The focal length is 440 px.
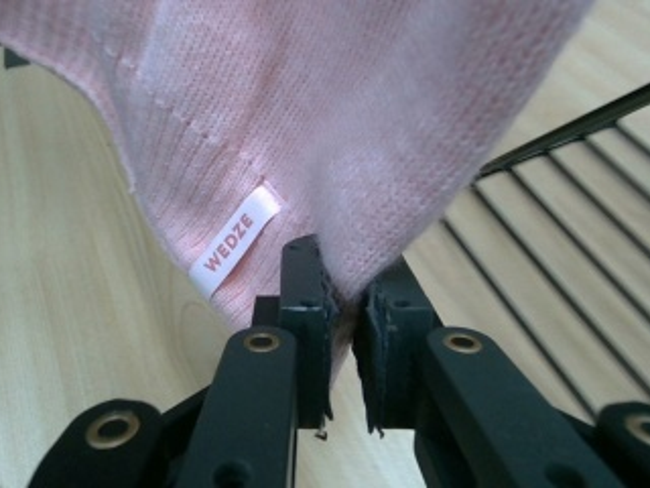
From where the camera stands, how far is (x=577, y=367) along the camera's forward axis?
0.232 m

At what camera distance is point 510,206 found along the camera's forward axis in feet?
0.933

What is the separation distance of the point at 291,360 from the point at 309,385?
0.016 meters

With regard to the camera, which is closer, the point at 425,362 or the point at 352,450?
the point at 425,362

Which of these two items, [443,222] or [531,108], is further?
[531,108]

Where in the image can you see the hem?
(328, 112)

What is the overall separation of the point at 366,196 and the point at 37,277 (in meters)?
0.245

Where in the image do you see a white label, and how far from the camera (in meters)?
(238, 242), 0.138 meters

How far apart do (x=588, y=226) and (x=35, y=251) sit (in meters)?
0.339

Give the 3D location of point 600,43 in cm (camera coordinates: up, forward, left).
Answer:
(16.5, 37.4, -22.6)

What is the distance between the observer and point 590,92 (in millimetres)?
342

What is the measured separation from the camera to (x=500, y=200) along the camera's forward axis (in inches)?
11.29

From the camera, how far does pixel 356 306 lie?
0.093 m

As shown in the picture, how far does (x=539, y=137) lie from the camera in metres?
0.297

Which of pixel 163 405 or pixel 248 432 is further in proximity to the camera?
pixel 163 405

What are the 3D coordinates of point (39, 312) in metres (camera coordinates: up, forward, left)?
(-0.039, 0.239, 0.162)

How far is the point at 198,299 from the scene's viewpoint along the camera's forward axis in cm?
24.5

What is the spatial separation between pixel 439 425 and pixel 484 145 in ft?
0.149

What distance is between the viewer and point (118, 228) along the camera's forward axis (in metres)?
0.270
